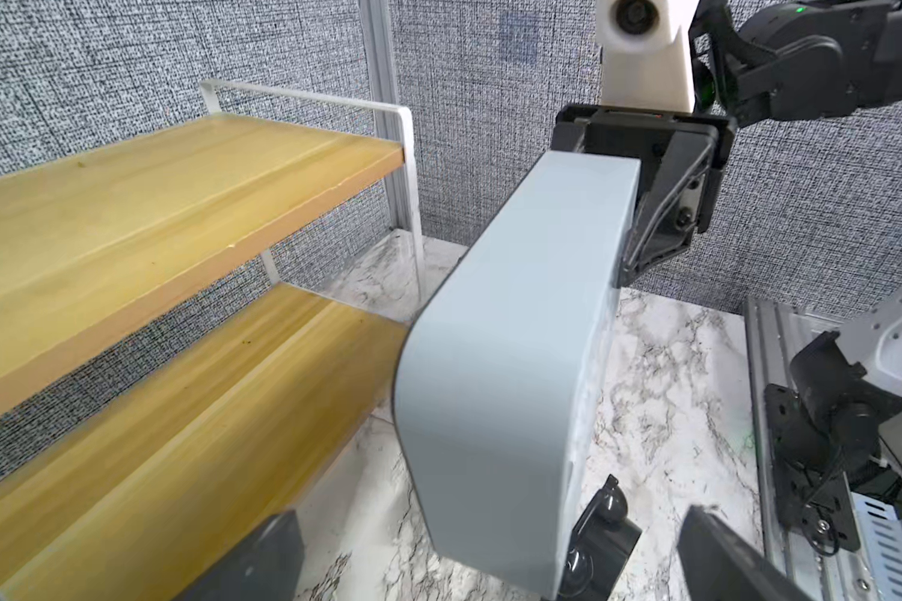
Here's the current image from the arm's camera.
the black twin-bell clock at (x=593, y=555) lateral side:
Right.
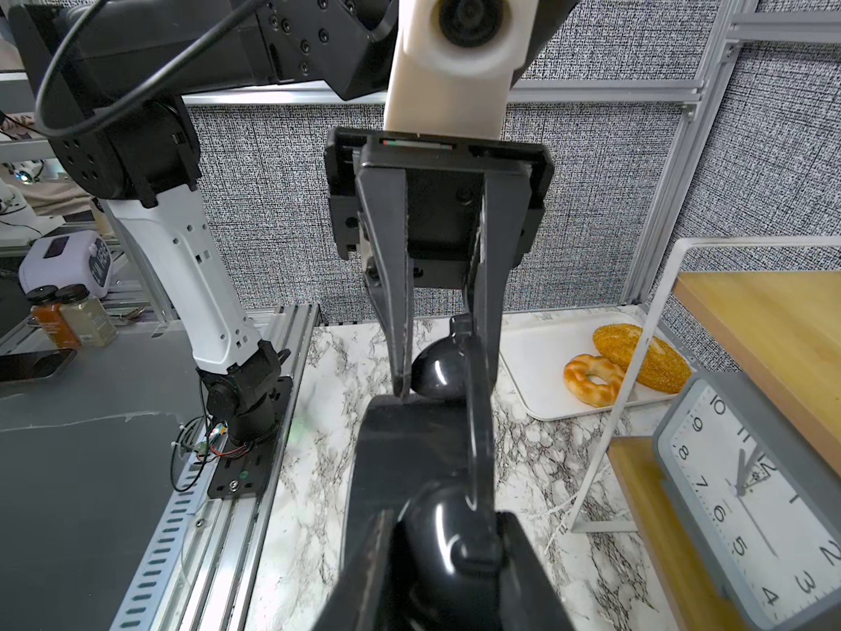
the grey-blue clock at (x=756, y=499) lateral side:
Right.
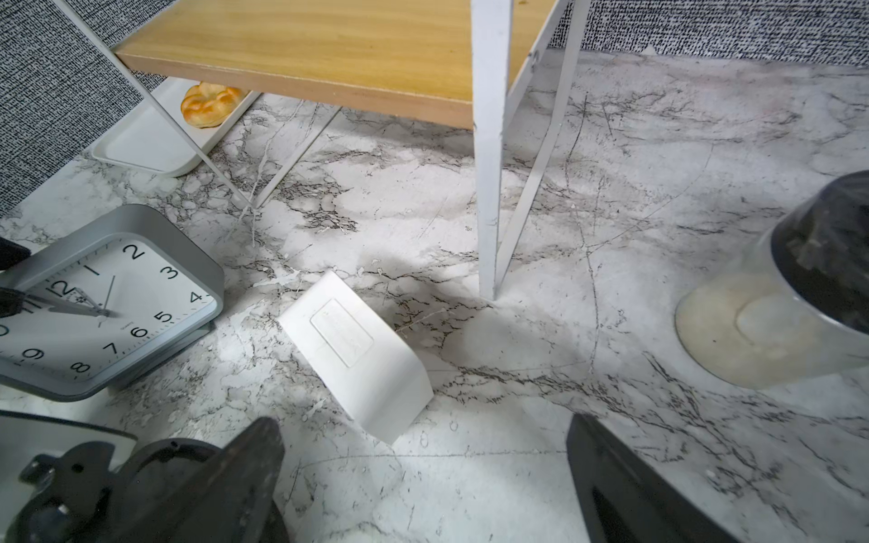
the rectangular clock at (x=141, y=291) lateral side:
Left.
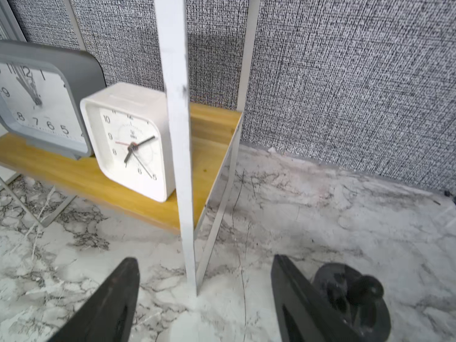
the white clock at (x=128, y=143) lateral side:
Left.
